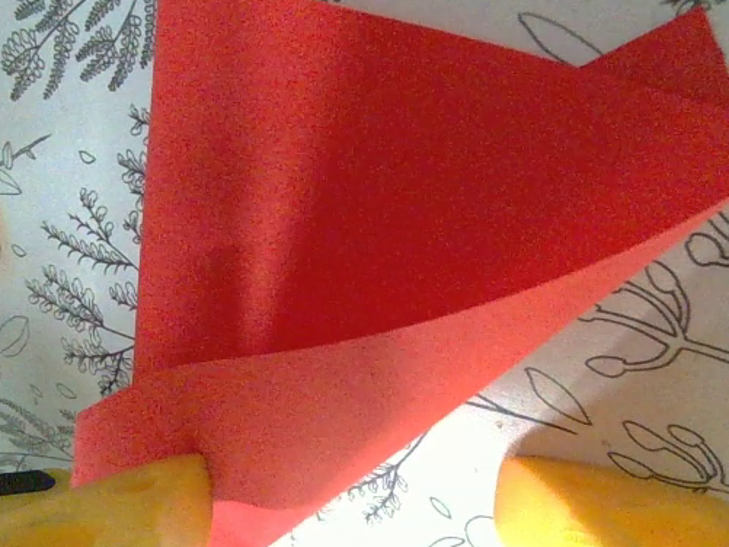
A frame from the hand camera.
### The paper near (365, 189): more than 10 centimeters from the lens or not?
1: Yes
2: No
2

### Compare the depth of the spot at (450, 102) and the spot at (141, 172); which is closer to the camera?
1: the spot at (141, 172)
2: the spot at (450, 102)
2

### Estimate the distance between the camera and the spot at (614, 333).
1: 7.7 centimeters
2: 15.2 centimeters
3: 30.2 centimeters
1

### Find the distance between the paper near (365, 189) and the spot at (472, 194).
1: 2.9 centimeters
2: 5.7 centimeters
3: 1.5 centimeters
3

### The spot at (718, 252) and the spot at (168, 144): which one is nearer to the camera?
1: the spot at (718, 252)
2: the spot at (168, 144)
1

